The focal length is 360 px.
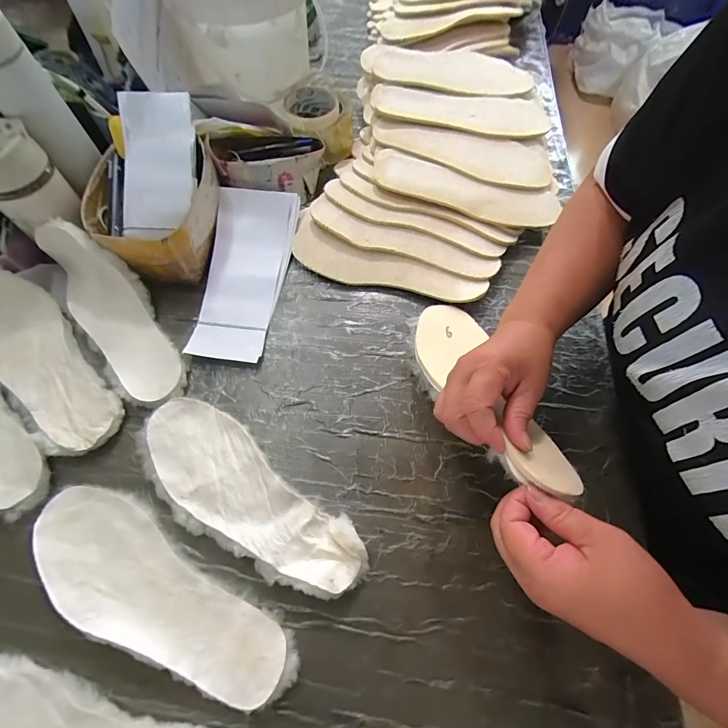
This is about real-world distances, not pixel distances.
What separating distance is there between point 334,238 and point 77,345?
1.152 feet

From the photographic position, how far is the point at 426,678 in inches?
12.16

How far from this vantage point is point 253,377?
43.8 centimetres

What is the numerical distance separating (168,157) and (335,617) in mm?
560

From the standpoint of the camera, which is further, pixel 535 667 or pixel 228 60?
pixel 228 60

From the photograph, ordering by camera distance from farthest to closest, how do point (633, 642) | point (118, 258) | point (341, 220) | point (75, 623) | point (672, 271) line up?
point (341, 220) → point (118, 258) → point (75, 623) → point (672, 271) → point (633, 642)

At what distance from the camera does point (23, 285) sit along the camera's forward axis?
0.434 metres

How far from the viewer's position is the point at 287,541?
1.116 feet

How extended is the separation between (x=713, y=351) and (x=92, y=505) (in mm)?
517

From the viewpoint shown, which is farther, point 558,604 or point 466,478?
point 466,478

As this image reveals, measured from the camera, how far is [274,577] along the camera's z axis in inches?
12.83

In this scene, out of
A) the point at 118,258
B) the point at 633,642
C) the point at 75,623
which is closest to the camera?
the point at 633,642

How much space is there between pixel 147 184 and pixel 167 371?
243 millimetres

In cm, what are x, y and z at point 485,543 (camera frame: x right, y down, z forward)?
(12.1, 17.9, 35.5)

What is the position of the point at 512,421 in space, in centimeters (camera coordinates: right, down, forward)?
(11.5, 4.5, 27.6)

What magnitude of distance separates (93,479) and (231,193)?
397 millimetres

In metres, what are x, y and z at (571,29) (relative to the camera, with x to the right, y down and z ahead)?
(1.132, -1.823, 1.947)

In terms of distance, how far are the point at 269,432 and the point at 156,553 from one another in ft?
0.497

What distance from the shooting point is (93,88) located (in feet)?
1.569

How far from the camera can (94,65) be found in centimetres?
61.4

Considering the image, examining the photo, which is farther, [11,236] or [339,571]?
[11,236]

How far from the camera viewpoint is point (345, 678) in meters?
0.310

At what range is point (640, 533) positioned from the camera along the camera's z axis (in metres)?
0.341
